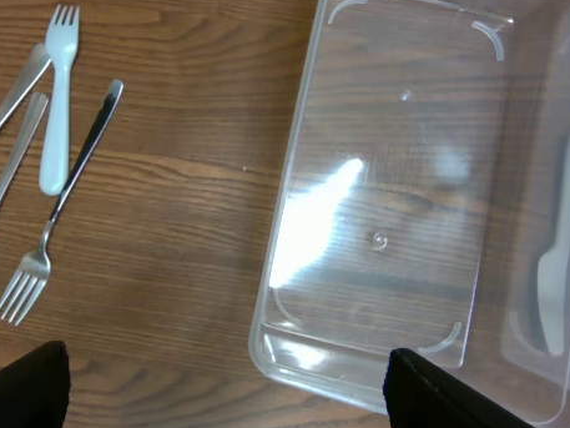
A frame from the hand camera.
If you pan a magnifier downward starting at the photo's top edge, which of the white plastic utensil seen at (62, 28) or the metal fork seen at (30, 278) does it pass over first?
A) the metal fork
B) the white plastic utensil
B
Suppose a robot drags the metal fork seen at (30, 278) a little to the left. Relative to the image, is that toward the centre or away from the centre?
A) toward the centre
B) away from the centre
B
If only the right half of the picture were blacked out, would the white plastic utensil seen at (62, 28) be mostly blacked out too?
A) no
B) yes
A
